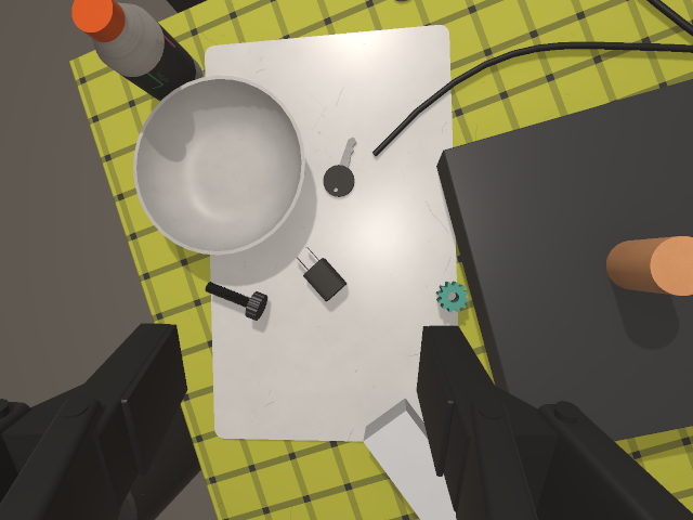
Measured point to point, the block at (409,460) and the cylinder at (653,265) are 22cm apart.
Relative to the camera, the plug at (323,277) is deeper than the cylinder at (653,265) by 11cm.
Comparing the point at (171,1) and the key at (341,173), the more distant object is the point at (171,1).
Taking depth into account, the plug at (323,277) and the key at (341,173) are 9cm apart.
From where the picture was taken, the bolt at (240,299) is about 37cm away.
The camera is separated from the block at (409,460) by 33cm.
